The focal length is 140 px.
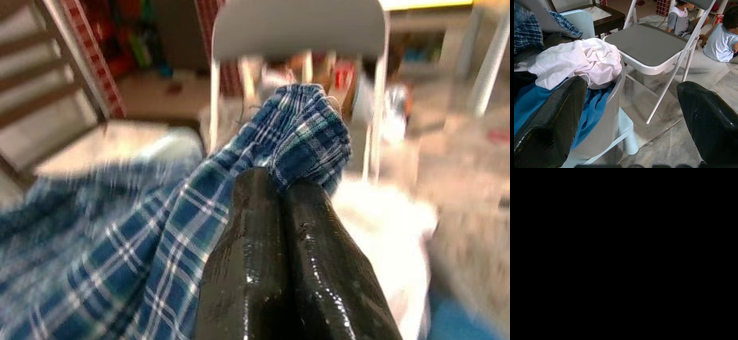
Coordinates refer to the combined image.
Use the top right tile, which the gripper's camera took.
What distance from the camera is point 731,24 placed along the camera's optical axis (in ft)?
3.500

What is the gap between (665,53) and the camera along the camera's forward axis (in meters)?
0.679

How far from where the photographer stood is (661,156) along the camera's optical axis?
2.496 feet

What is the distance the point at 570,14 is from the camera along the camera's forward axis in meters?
0.472

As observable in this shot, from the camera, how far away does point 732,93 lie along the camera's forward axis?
1011mm

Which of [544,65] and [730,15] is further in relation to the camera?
[730,15]

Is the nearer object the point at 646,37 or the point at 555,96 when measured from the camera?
the point at 555,96

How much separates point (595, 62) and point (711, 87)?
1.030 meters

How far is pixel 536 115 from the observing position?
6.2 cm

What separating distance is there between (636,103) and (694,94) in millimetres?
910

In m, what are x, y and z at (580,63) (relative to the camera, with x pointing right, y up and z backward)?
(-0.084, 0.036, -0.259)

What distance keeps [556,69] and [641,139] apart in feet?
2.334

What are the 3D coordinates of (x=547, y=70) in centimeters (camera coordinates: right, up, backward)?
(-13.1, 2.1, -23.9)

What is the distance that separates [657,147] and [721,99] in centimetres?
81.1

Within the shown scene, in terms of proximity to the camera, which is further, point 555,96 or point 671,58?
point 671,58

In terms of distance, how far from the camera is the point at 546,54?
0.803ft

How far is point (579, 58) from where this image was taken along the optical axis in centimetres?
26.1
